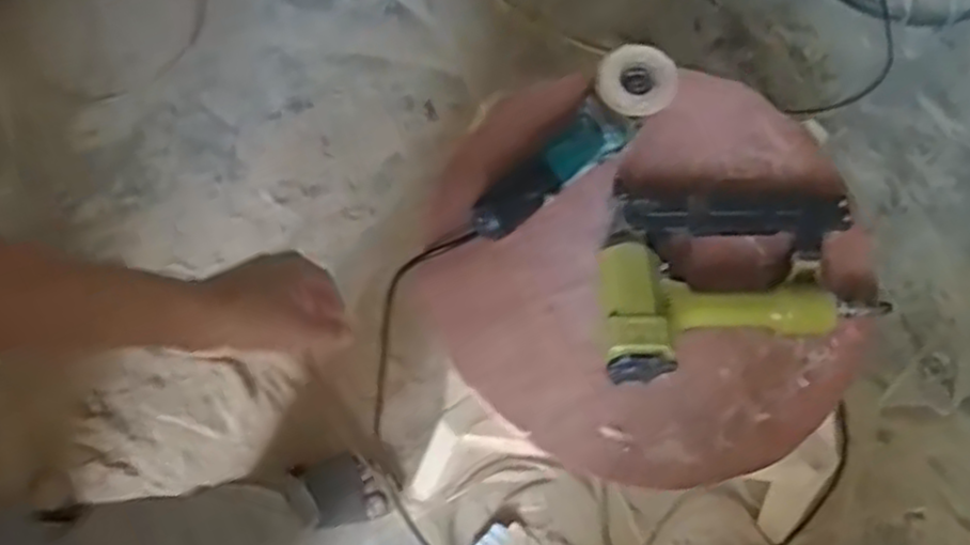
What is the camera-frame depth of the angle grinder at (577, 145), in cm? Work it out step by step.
Edge pixels: (478, 234), (665, 53)
Real size parallel to the image plane ≈ 31.0 cm
Size in pixels = √((665 − 478)² + (234 − 53)²) = 260 px
Focal length ≈ 800 px
Distance = focal length × real size / size in pixels = 800 × 31.0 / 260 = 95.4 cm
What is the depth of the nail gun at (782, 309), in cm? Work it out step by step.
Edge pixels: (605, 327), (891, 306)
Real size parallel to the image plane ≈ 32.7 cm
Size in pixels = √((891 − 605)² + (327 − 306)²) = 287 px
Distance = focal length × real size / size in pixels = 800 × 32.7 / 287 = 91.1 cm
